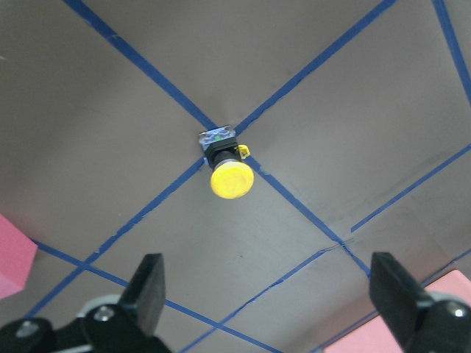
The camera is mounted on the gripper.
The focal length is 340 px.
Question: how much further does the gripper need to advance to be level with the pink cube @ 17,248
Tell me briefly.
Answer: Around 17.6 cm forward.

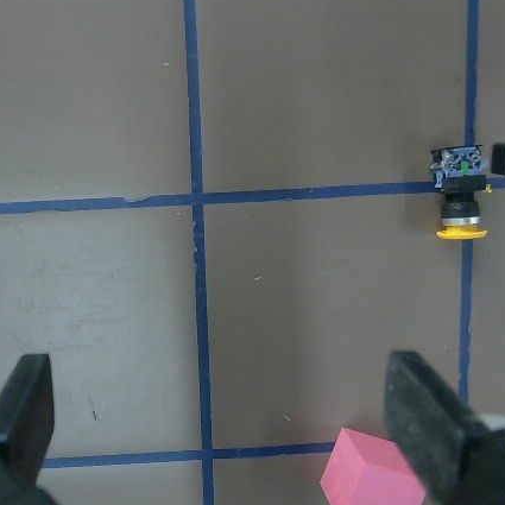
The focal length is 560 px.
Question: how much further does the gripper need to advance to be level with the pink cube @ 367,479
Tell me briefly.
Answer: Around 25.6 cm forward.

